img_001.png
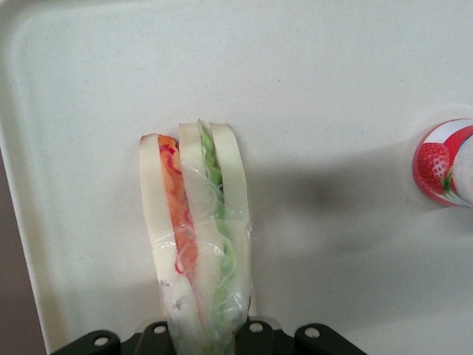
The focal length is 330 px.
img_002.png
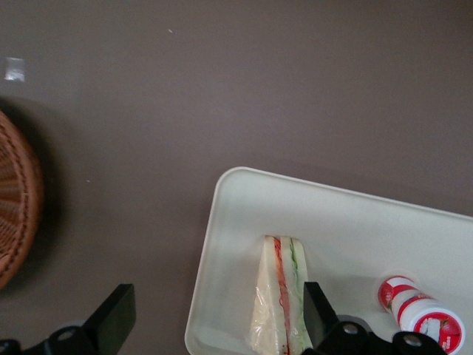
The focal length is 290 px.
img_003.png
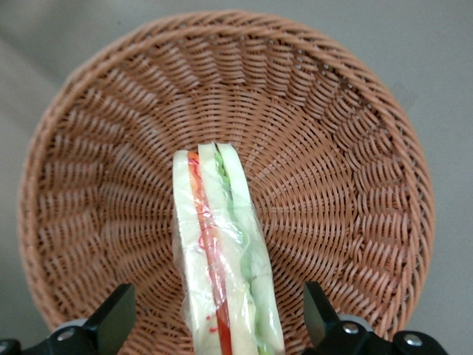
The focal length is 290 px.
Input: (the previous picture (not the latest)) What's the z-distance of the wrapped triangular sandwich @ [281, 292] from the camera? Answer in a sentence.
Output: Its depth is about 31.1 centimeters.
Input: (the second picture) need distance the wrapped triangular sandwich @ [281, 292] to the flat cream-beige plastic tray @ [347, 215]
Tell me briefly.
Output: Close to 12.7 centimeters.
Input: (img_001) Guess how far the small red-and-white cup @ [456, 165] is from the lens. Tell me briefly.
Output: Depth: 15.8 centimeters.
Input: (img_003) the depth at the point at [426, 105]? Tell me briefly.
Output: 24.7 centimeters.
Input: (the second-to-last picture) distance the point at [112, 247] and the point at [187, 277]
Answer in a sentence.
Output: It's about 10.8 centimeters.
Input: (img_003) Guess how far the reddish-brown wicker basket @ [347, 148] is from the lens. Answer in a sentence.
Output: The camera is 22.9 centimeters from the reddish-brown wicker basket @ [347, 148].
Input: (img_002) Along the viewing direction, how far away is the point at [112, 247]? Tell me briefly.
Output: Depth: 38.3 centimeters.
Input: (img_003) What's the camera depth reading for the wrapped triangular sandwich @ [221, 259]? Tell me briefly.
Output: Somewhere near 16.1 centimeters.
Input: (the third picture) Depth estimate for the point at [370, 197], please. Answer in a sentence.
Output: It's roughly 22.6 centimeters from the lens.
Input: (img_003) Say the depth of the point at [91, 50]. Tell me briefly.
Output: 25.0 centimeters.
